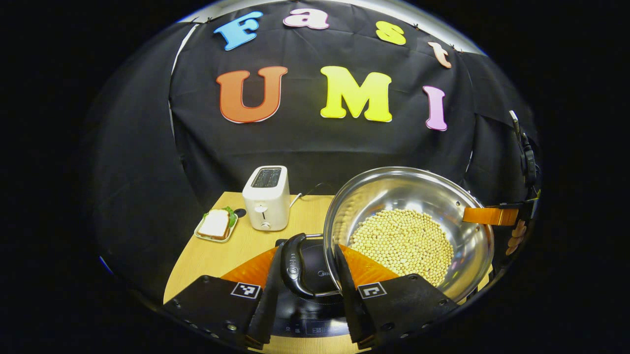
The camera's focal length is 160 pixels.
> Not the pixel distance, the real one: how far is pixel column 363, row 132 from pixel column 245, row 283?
approx. 28.4 inches
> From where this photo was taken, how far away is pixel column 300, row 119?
approx. 24.1 inches
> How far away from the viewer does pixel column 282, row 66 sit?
approx. 18.8 inches
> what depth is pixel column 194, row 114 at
approx. 19.7 inches
